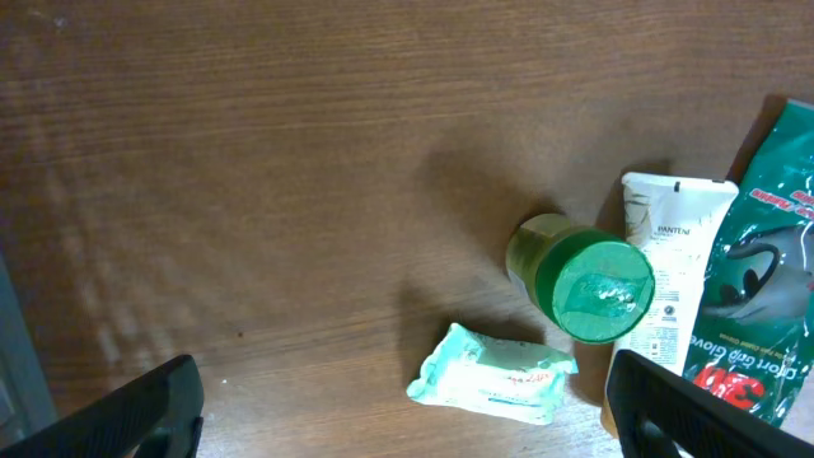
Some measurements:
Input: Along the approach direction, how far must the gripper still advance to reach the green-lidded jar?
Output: About 13.3 cm.
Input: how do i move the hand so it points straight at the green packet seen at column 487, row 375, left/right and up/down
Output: Adjust 5.8 cm right and 15.5 cm down.
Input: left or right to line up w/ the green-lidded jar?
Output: Right for the green-lidded jar.
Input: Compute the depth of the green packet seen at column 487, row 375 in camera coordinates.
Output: Estimated at 30.0 cm.
